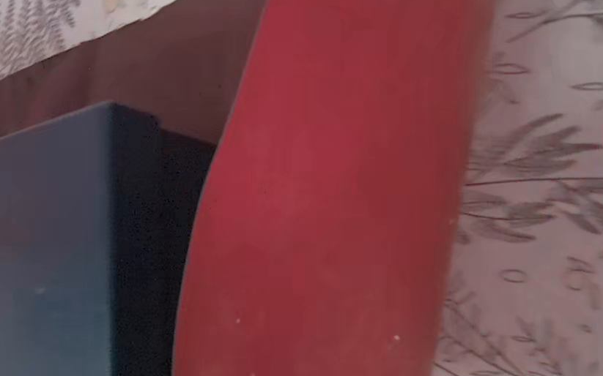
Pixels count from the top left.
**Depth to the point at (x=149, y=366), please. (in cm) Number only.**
16.1

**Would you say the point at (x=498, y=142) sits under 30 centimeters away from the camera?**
Yes.

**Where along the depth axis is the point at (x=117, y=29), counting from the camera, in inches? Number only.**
11.0

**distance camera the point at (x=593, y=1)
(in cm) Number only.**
16.9

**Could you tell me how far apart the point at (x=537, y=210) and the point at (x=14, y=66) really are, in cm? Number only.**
32.8

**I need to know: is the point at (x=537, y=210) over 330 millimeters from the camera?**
No.

